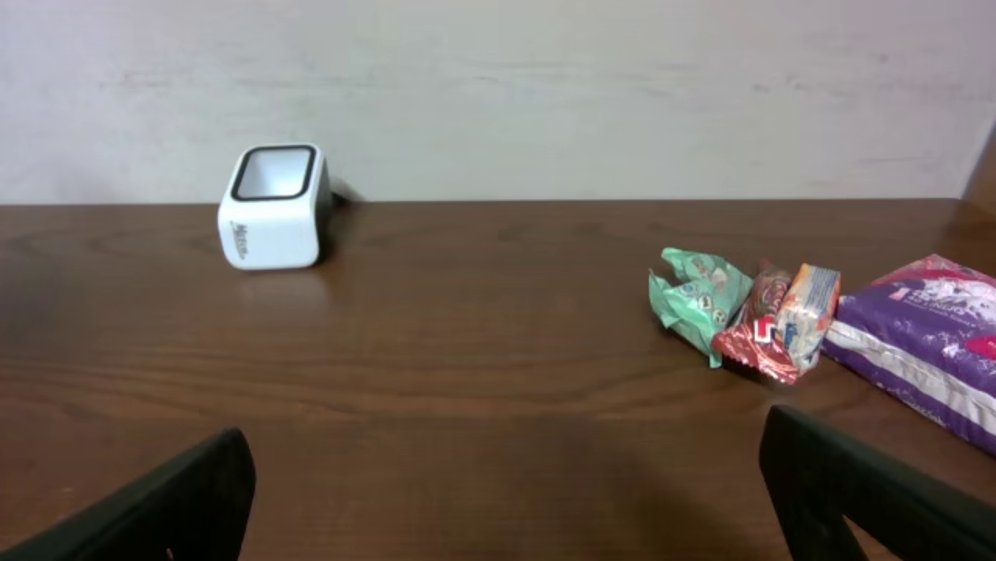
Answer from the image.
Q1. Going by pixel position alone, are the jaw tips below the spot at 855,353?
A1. Yes.

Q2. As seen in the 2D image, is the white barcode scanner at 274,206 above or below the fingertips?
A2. Above.

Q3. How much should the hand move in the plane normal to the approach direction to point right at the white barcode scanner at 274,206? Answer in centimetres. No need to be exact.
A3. 20 centimetres left; 6 centimetres down.

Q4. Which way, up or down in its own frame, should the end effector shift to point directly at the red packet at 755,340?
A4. Down.

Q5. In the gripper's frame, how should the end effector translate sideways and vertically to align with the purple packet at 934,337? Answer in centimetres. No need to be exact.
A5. 26 centimetres right; 9 centimetres down.

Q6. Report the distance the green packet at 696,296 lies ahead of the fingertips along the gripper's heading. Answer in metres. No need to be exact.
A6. Around 0.25 metres.

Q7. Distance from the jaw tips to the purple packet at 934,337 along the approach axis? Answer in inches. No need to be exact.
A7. Around 7 inches.

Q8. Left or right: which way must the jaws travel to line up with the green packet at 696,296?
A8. Right.

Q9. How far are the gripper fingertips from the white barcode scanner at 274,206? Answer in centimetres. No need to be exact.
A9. Around 42 centimetres.

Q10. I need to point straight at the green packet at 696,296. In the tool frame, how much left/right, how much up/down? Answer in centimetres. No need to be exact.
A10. 14 centimetres right; 9 centimetres down.

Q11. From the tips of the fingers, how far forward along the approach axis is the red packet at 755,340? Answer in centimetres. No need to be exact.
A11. Around 21 centimetres.

